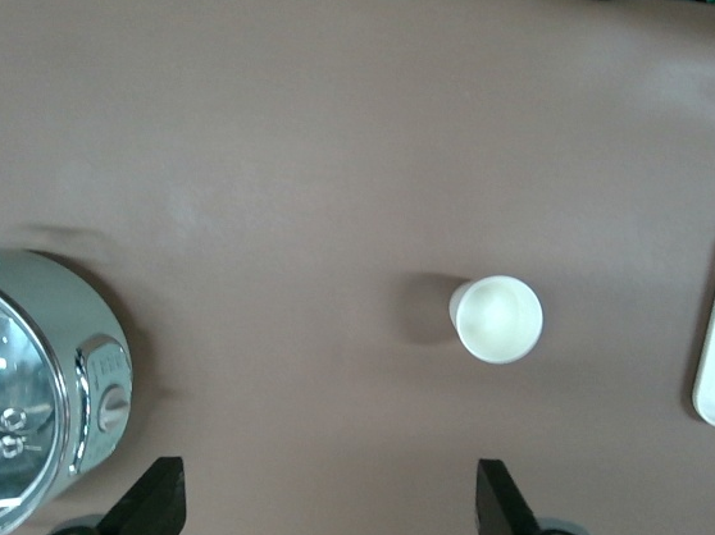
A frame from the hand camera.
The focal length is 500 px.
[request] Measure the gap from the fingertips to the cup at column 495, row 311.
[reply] Looks like 13.1in.
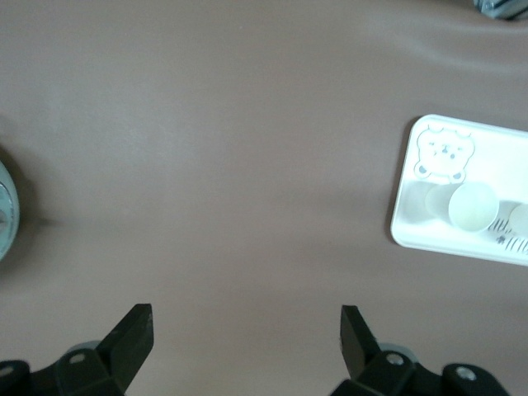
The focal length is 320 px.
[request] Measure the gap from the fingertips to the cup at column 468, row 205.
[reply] Looks like 16.9in.
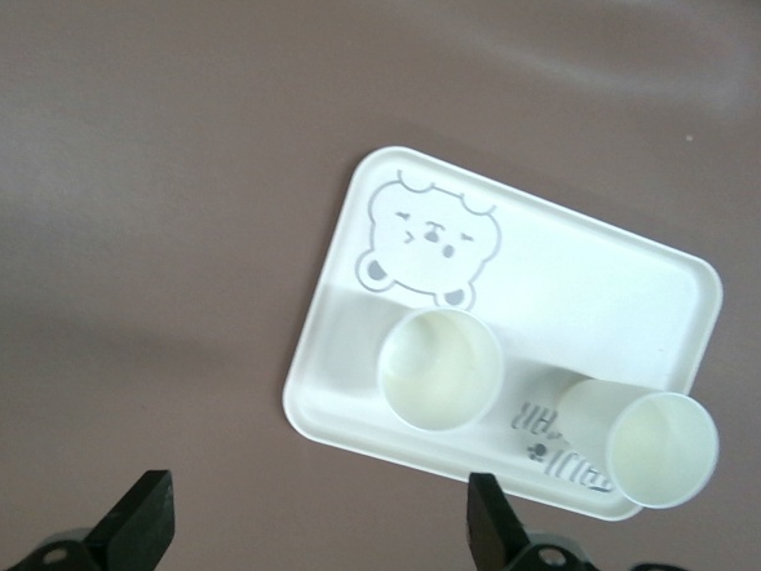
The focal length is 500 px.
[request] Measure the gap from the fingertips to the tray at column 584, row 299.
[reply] Looks like 12.0in.
